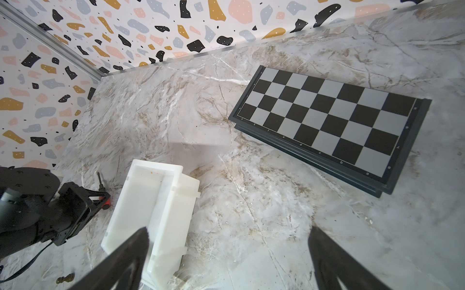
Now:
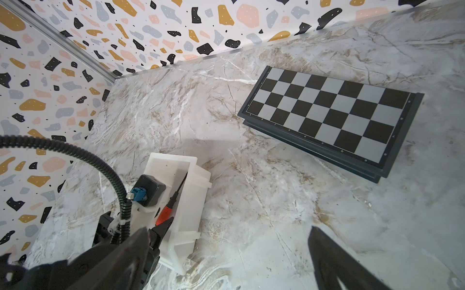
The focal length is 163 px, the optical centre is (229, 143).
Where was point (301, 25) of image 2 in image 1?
[297, 22]
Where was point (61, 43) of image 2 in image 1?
[40, 37]
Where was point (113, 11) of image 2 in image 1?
[95, 3]
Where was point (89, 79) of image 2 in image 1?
[72, 77]
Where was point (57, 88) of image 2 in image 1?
[36, 86]
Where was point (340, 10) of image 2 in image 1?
[338, 6]
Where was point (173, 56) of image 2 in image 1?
[162, 53]
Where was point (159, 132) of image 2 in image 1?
[146, 135]
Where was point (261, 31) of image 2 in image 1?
[254, 28]
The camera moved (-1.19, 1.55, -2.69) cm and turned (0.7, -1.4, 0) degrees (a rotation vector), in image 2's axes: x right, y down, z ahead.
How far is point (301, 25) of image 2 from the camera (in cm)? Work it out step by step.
Same point in image 1: (297, 22)
Lens distortion: small, but non-square pixels can throw off triangulation
Depth ≈ 40.5 cm
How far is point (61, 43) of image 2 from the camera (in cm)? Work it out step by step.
Same point in image 1: (40, 37)
Lens distortion: small, but non-square pixels can throw off triangulation
Depth ≈ 61.5 cm
